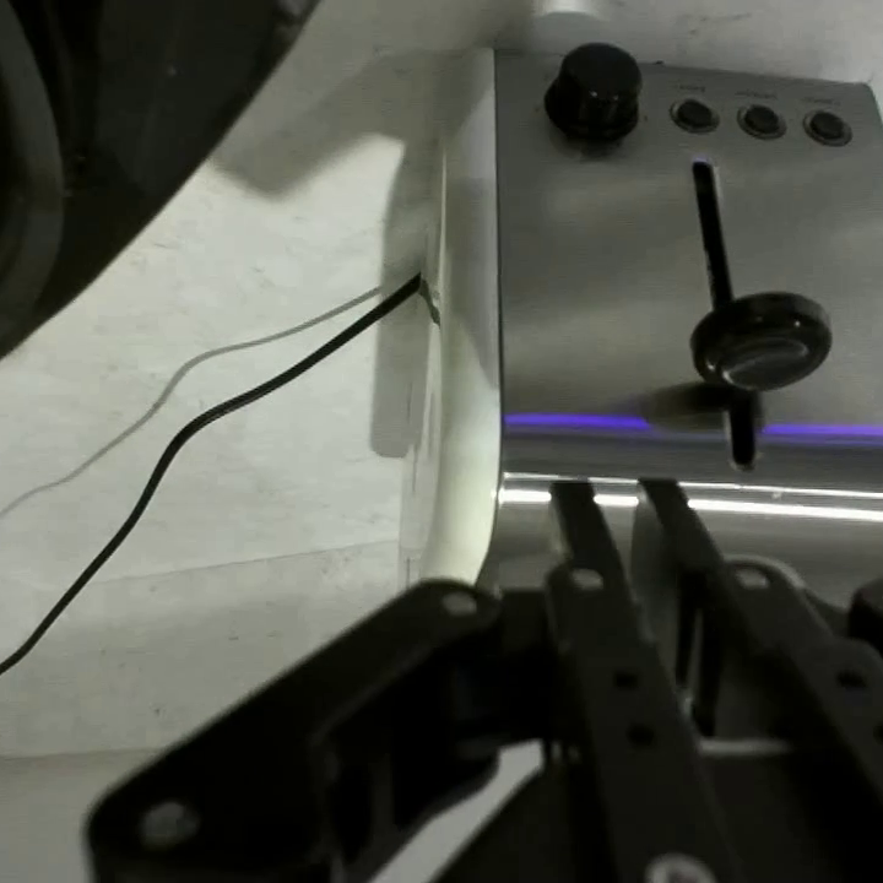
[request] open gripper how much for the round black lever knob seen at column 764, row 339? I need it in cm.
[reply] 3.2cm
